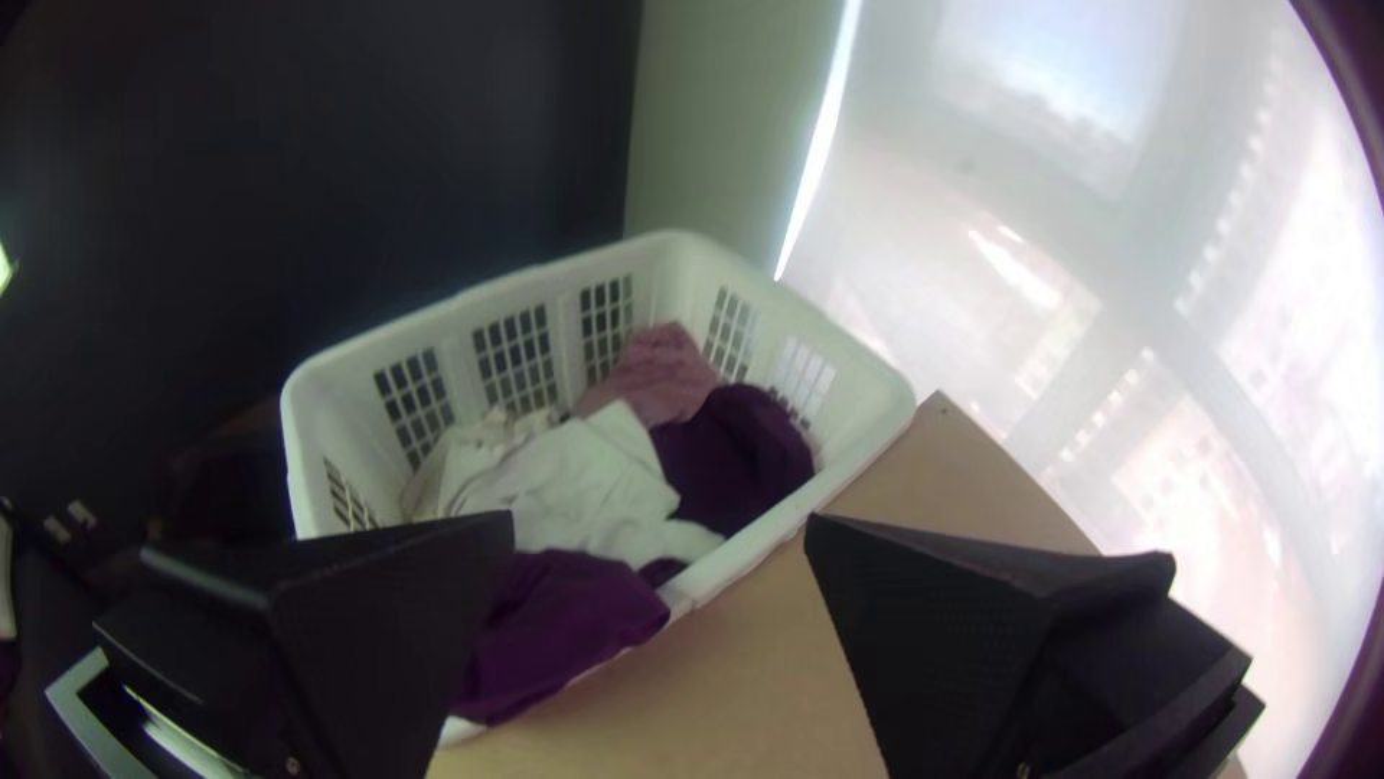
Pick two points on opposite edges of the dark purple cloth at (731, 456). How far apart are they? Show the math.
True size ≈ 15.8 cm
Endpoints: (677, 491), (789, 420)
Size in the image = sqrt((789 - 677)^2 + (491 - 420)^2) = 133 px
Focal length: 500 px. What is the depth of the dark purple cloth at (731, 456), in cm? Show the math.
Distance = focal length * true size / size in the image = 500 * 15.8 / 133 = 59.4 cm
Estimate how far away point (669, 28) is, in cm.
86.7
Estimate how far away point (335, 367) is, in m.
0.45
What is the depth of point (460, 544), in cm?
8.3
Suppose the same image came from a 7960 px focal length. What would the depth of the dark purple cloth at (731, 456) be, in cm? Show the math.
Distance = focal length * true size / size in the image = 7960 * 15.8 / 133 = 945.6 cm
